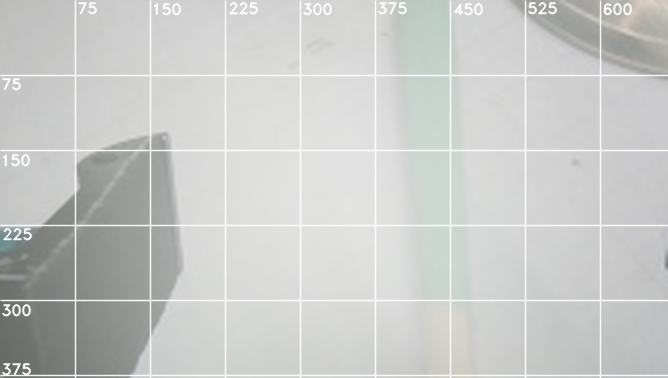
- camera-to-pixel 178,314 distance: 16.2cm
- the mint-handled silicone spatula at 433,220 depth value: 15.6cm
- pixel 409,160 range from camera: 16.8cm
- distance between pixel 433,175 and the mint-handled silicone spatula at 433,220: 1.2cm
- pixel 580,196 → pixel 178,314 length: 10.3cm
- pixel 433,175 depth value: 16.1cm
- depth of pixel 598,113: 16.6cm
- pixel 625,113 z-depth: 16.4cm
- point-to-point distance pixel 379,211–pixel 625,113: 6.9cm
